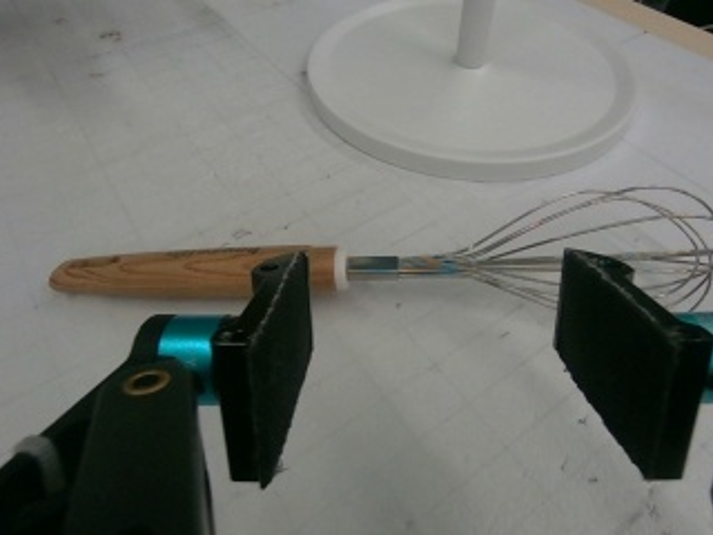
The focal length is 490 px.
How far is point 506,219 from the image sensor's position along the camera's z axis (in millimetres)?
229

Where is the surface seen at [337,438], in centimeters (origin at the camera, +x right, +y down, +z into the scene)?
(-0.6, 5.8, 16.6)

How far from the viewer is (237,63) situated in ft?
1.091

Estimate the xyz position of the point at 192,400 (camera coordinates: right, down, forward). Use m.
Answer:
(-0.022, 0.018, 0.065)

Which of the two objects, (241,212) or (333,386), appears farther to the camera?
(241,212)

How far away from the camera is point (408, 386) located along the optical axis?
177 millimetres

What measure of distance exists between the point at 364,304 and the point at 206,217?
9.3 centimetres

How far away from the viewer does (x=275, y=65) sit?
329 millimetres

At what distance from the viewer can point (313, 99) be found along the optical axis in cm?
29.2

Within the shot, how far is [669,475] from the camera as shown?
0.071 m

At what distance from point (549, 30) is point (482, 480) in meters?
0.312

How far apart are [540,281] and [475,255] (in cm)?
3.0

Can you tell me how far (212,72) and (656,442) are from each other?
33.1 centimetres

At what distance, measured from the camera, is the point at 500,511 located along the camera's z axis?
149 millimetres

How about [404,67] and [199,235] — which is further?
[404,67]

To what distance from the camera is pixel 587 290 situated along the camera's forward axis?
3.51 inches

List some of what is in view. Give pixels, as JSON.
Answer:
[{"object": "whisk", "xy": [248, 270]}]

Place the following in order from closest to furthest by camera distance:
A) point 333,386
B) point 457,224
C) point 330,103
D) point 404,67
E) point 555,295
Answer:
point 333,386
point 555,295
point 457,224
point 330,103
point 404,67
